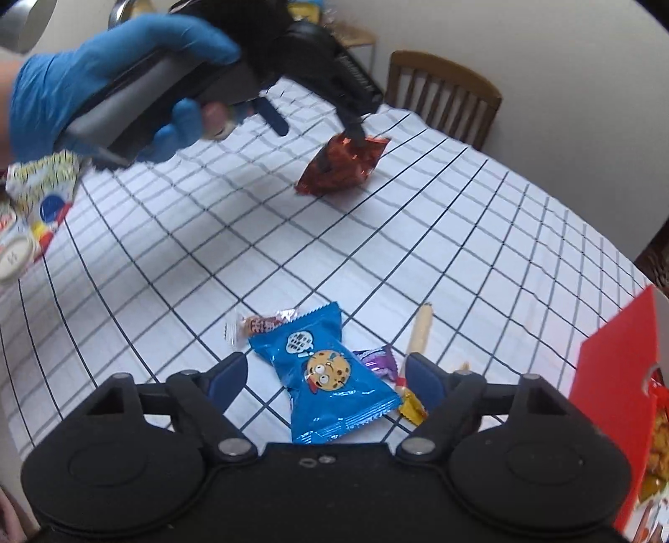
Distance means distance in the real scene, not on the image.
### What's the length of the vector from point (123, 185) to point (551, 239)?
56.8 centimeters

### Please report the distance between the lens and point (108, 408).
6.7 centimeters

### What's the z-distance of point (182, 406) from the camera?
7.0 centimeters

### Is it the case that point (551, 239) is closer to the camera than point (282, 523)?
no

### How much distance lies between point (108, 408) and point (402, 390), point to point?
18.1 centimeters

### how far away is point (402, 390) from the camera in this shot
20.2 centimeters

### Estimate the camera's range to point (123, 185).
33.3 centimeters

